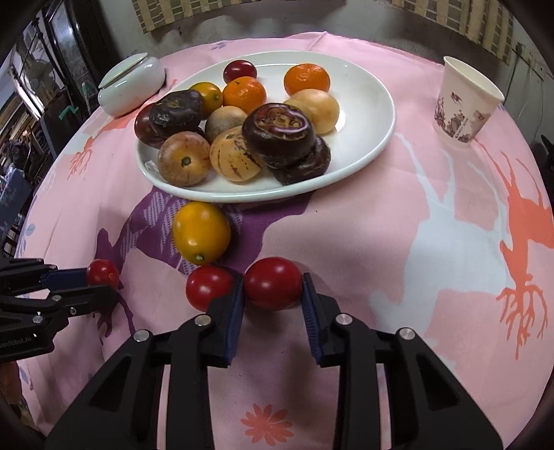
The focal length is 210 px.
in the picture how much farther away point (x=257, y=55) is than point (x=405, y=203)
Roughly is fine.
Estimated 91 millimeters.
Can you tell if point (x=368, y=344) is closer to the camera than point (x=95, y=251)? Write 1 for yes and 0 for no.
1
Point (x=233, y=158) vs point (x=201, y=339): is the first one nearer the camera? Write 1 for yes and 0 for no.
0
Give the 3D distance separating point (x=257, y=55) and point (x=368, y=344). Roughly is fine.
Estimated: 330 millimeters.
